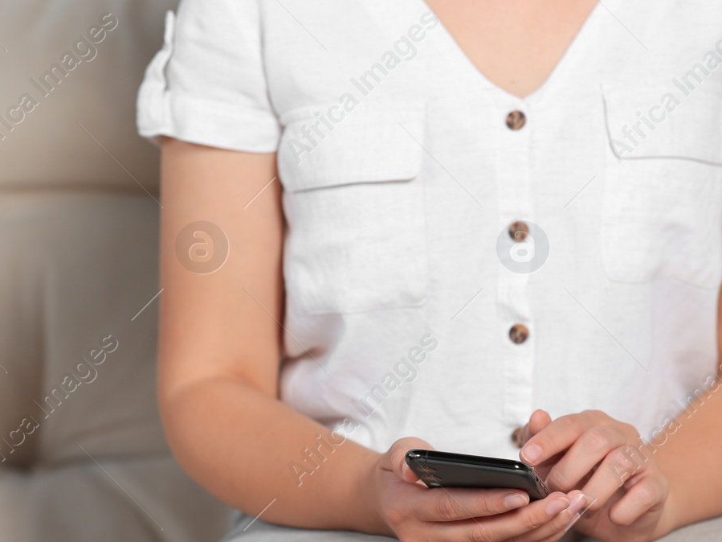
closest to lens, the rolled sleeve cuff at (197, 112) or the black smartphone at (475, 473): black smartphone
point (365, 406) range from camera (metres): 1.67
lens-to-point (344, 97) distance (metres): 1.63
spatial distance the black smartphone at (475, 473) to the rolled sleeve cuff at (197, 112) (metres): 0.59
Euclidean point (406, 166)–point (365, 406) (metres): 0.27
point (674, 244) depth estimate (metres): 1.65
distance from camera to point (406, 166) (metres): 1.62
